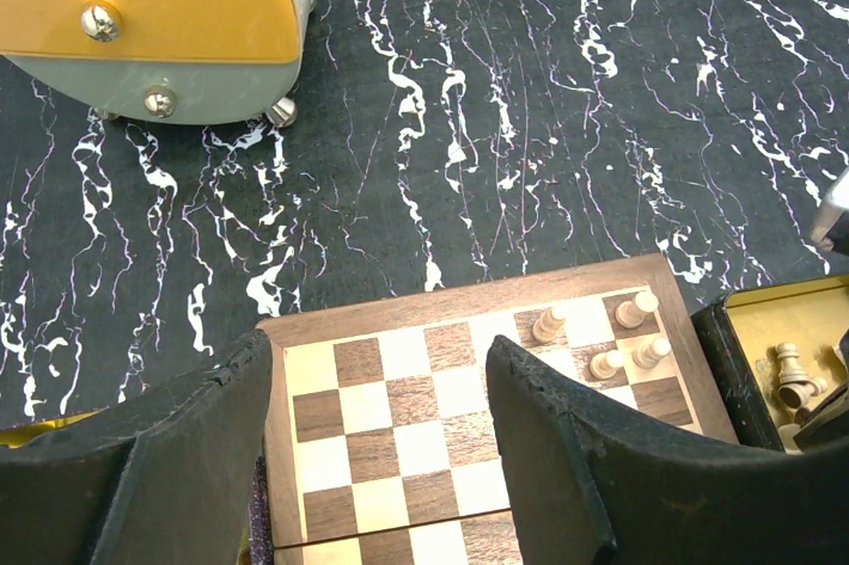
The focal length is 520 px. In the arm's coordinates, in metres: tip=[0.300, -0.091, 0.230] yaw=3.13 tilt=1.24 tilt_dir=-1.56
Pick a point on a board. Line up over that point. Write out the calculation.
Board: pixel (382, 460)
Spot straight below the gripper: (393, 418)
Error right in the picture ≈ -0.007 m
Error up in the picture ≈ -0.025 m
Picture right, in the arm's axes = (cos(yaw), sin(yaw)) = (cos(3.13), sin(3.13)) = (-1.000, 0.012)
Picture up, in the arm's axes = (-sin(yaw), cos(yaw)) = (-0.012, -1.000)
Move = error right × picture right + error up × picture up = -0.007 × (-1.000, 0.012) + (-0.025) × (-0.012, -1.000) = (0.007, 0.025) m
Goal = tip + move = (0.300, -0.091) + (0.007, 0.025) = (0.307, -0.066) m
Length of the move = √(0.007² + 0.025²) = 0.026 m
Lined up before moving (within 0.02 m)? 0.026 ≥ 0.02, so no
